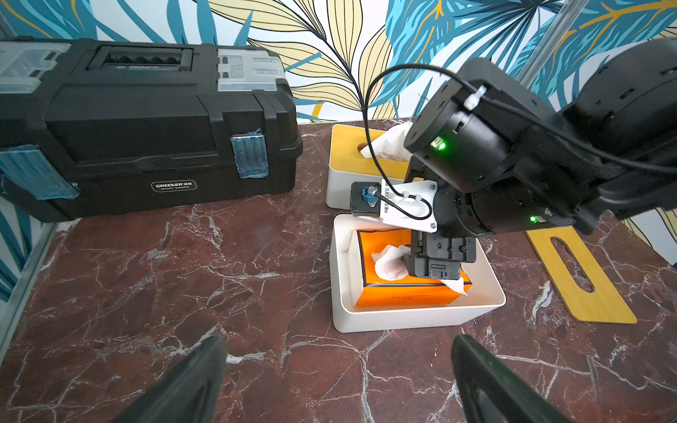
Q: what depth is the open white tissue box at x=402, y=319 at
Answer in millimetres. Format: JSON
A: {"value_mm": 313}
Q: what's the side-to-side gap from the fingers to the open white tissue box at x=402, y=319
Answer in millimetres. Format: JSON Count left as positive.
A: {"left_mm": -86}
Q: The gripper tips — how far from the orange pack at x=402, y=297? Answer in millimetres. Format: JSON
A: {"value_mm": 241}
